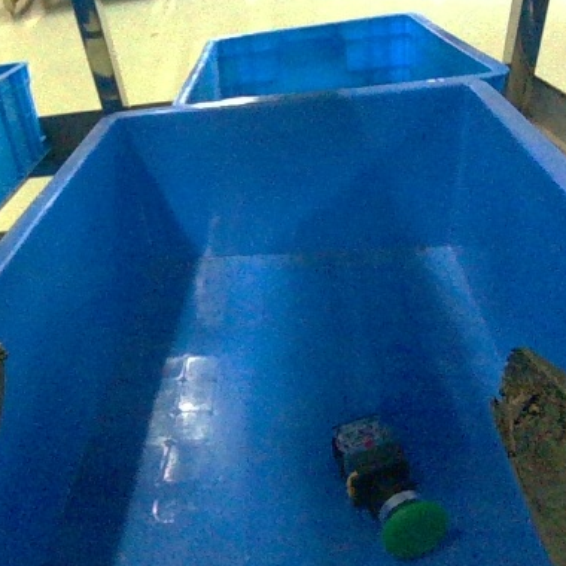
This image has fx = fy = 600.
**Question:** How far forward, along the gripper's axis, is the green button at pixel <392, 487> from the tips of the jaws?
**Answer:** ~14.6cm

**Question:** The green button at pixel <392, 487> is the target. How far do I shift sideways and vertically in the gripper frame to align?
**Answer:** right: 10.2cm / down: 23.2cm

